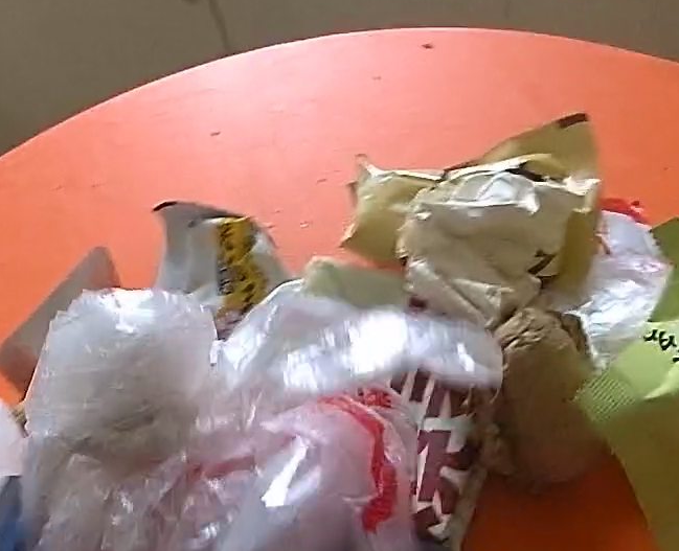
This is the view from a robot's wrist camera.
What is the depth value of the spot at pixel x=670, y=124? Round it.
The distance between the lens and the spot at pixel x=670, y=124 is 23 cm.

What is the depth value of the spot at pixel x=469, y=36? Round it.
The distance between the lens and the spot at pixel x=469, y=36 is 28 cm.

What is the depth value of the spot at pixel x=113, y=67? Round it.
The distance between the lens and the spot at pixel x=113, y=67 is 78 cm.

